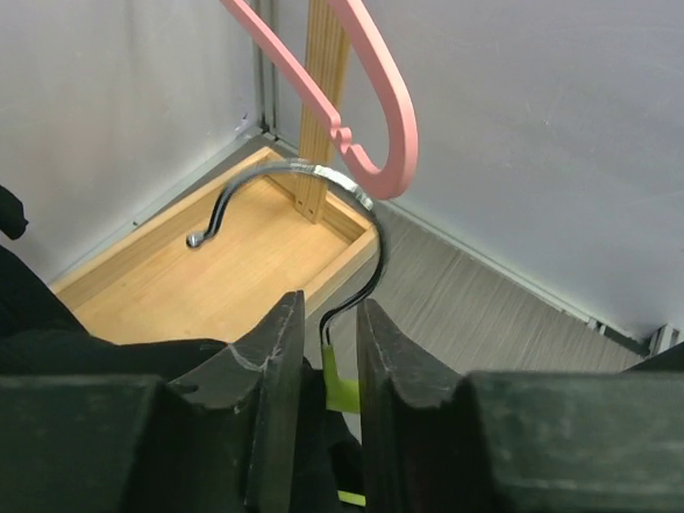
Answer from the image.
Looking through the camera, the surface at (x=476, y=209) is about 71.3 centimetres away.
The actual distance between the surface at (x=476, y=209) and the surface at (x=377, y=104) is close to 22.4 centimetres.
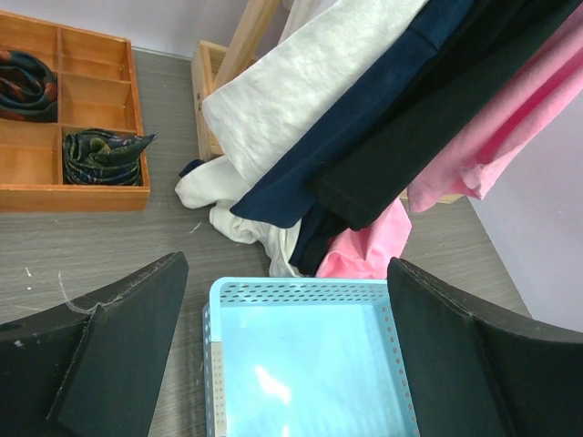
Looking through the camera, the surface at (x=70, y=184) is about 39.1 centimetres away.
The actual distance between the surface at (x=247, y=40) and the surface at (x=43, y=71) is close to 23.8 centimetres.
